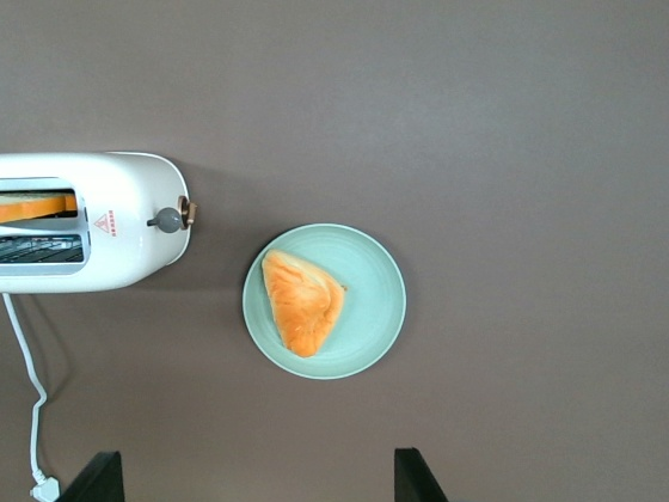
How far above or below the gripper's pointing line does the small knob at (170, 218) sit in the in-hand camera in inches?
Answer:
Up: 3.2 inches.
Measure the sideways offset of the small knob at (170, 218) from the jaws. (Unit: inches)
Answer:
Left: 4.2 inches.
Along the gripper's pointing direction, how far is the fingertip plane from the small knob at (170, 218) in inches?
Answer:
11.5 inches.
